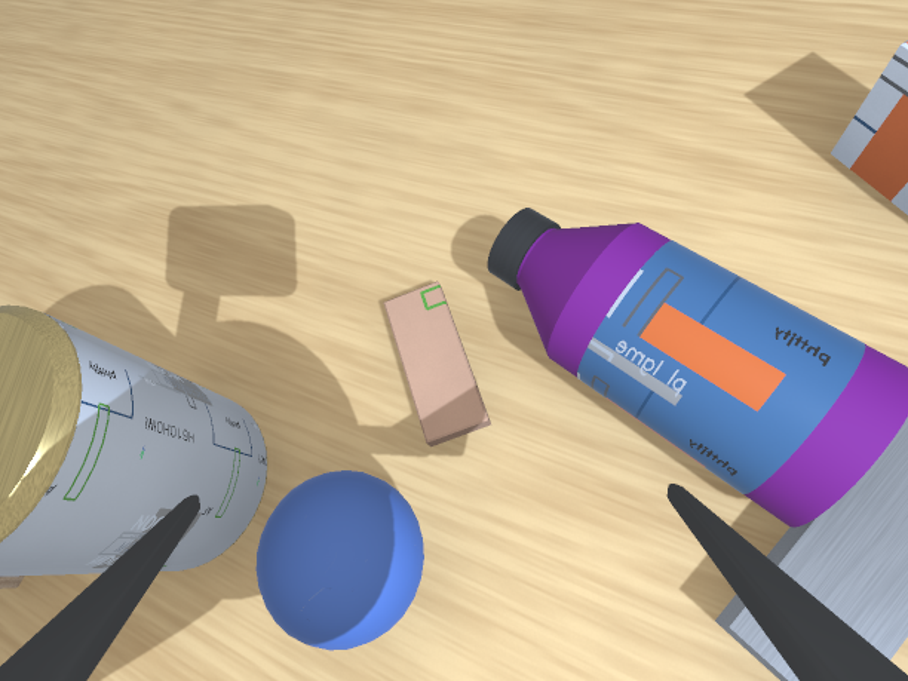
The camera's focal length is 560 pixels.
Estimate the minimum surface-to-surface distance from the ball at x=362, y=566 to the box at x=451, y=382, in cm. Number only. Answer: 2
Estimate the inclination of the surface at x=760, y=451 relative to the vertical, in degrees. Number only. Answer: 41
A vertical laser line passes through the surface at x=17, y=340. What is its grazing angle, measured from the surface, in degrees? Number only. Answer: 90
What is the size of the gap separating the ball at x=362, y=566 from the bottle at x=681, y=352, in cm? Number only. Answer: 7
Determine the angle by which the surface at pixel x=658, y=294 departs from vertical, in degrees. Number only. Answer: 87
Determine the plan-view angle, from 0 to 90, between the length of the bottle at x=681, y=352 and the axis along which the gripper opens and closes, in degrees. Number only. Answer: 43
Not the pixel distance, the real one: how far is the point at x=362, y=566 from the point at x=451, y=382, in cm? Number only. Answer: 8
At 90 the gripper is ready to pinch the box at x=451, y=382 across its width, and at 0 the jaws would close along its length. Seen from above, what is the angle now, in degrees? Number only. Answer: 74
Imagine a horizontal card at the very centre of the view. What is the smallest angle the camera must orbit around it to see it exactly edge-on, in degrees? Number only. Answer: 67
